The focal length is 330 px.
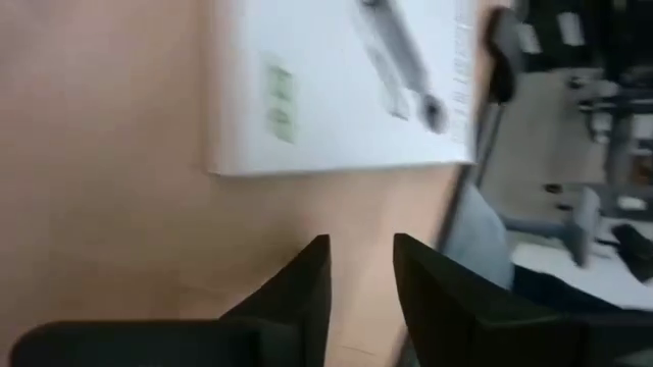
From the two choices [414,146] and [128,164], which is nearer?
[128,164]

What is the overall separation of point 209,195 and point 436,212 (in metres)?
0.117

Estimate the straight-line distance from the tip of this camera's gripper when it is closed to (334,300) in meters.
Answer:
0.028

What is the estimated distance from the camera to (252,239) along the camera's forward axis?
0.322 ft

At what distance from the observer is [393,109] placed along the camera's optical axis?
12.2 cm

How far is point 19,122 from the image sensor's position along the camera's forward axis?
2.46 inches

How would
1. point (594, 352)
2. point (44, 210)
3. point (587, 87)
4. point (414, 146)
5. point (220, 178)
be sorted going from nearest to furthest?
point (594, 352) < point (44, 210) < point (220, 178) < point (414, 146) < point (587, 87)

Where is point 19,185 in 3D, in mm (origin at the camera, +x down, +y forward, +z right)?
(0, 63, -60)

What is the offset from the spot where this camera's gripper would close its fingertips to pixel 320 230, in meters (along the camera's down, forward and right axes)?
(-0.004, 0.007, -0.013)

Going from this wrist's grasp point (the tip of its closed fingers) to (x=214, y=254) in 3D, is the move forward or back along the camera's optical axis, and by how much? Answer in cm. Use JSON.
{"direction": "back", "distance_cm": 1.9}

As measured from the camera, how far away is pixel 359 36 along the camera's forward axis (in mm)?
107

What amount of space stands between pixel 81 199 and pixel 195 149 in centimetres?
2.7

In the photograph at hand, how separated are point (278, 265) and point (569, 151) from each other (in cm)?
401.4

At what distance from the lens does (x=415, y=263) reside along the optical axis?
0.083 m

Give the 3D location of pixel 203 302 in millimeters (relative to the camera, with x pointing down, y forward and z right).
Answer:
(31, 90, -34)

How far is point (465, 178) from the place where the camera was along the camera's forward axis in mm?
184

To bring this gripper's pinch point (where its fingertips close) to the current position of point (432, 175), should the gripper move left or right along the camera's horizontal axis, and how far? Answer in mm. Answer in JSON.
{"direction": "right", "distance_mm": 40}

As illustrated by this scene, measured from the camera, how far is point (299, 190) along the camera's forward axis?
10.9 cm

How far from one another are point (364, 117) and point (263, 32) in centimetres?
4.2

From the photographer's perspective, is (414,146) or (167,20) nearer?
(167,20)

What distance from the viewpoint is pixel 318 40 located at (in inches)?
3.82

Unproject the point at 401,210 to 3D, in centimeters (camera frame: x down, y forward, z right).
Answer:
(1.0, 14.7, 3.2)

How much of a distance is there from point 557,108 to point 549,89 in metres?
0.291

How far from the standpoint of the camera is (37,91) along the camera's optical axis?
2.51 inches

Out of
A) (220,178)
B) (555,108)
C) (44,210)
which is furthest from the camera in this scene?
(555,108)

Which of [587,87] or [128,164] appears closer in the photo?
[128,164]
